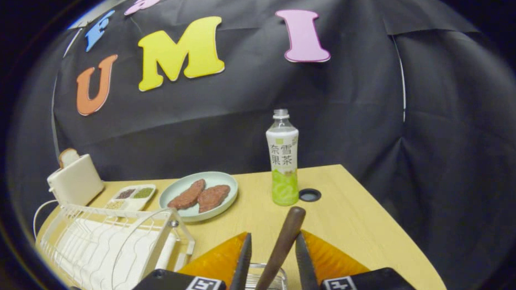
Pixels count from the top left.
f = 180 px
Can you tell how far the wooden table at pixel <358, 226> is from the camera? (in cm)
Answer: 28.1 centimetres
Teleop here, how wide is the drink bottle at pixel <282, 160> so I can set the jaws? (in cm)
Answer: 5.0 centimetres
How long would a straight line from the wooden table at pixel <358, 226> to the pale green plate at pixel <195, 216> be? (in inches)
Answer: 12.1 inches
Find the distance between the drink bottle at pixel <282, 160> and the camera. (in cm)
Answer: 32.2 centimetres
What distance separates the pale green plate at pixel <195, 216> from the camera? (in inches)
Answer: 12.0 inches
